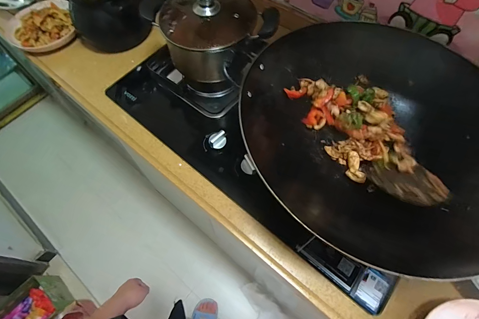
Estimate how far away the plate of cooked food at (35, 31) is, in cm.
76.8
